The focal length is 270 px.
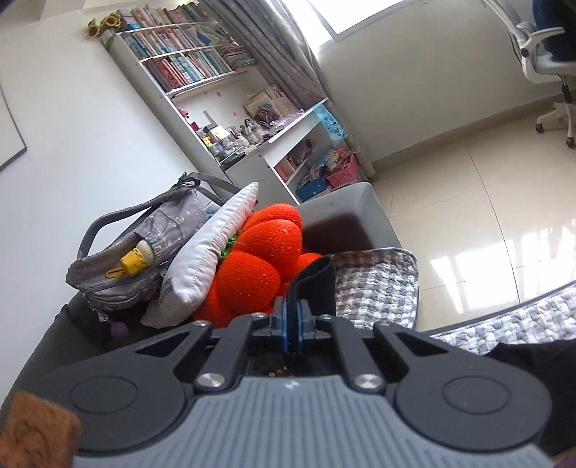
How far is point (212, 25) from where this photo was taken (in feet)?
4.74

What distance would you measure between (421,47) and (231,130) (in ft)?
4.67

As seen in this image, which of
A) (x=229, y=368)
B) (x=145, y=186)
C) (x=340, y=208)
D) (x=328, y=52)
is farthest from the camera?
(x=328, y=52)

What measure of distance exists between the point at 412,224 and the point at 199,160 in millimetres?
1147

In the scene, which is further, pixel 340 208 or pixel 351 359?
pixel 340 208

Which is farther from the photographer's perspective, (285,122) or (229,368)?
(285,122)

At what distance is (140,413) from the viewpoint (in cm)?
4.0

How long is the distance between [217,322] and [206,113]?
4.584ft

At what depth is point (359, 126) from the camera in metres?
1.89

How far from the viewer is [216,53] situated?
4.726ft

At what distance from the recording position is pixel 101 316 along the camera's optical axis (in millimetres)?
527

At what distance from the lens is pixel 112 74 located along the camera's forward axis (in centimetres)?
96.7

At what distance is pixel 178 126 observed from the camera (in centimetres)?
117.7

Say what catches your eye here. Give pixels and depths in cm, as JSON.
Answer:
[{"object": "bookshelf", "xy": [202, 90], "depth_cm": 142.4}, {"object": "grey bag", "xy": [143, 252], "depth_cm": 53.4}]

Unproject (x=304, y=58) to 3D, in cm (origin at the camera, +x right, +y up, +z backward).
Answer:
(10.5, 126.8, -157.1)

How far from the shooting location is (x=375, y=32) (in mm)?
1373

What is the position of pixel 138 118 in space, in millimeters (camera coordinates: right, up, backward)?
(-746, 589, -1068)

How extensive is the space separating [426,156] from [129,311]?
79.31 inches
